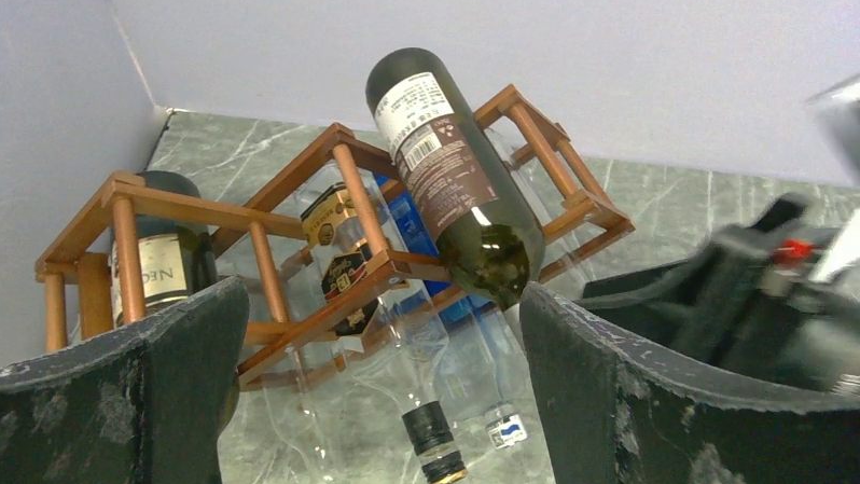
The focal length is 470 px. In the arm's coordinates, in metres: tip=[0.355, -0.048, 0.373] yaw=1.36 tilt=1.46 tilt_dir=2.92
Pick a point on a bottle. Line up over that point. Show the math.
Bottle: pixel (471, 204)
Spot straight below the gripper: (357, 448)
Gap right in the image ~ 0.062 m
Gap up in the image ~ 0.115 m
Image right, in the arm's axes = (cos(yaw), sin(yaw)) = (cos(1.36), sin(1.36)) = (0.209, 0.978)
Image up, in the arm's axes = (-sin(yaw), cos(yaw)) = (-0.978, 0.209)
Move = gap right * image right + gap up * image up = 0.062 * (0.209, 0.978) + 0.115 * (-0.978, 0.209) = (-0.100, 0.085) m
New position = tip + move = (0.355, -0.048) + (-0.100, 0.085) = (0.255, 0.037) m
Distance to move = sqrt((-0.100)**2 + 0.085**2) = 0.131 m
Lined up already (within 0.02 m)? 0.131 >= 0.02, so no
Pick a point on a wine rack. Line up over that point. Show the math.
Wine rack: pixel (68, 265)
Spot straight below the gripper: (357, 448)
Gap right in the image ~ -0.234 m
Gap up in the image ~ 0.102 m
Image right, in the arm's axes = (cos(yaw), sin(yaw)) = (cos(1.36), sin(1.36)) = (0.209, 0.978)
Image up, in the arm's axes = (-sin(yaw), cos(yaw)) = (-0.978, 0.209)
Move = gap right * image right + gap up * image up = -0.234 * (0.209, 0.978) + 0.102 * (-0.978, 0.209) = (-0.149, -0.208) m
New position = tip + move = (0.355, -0.048) + (-0.149, -0.208) = (0.206, -0.256) m
Distance to move = sqrt((-0.149)**2 + (-0.208)**2) = 0.256 m
Lined up already (within 0.02 m)? 0.256 >= 0.02, so no
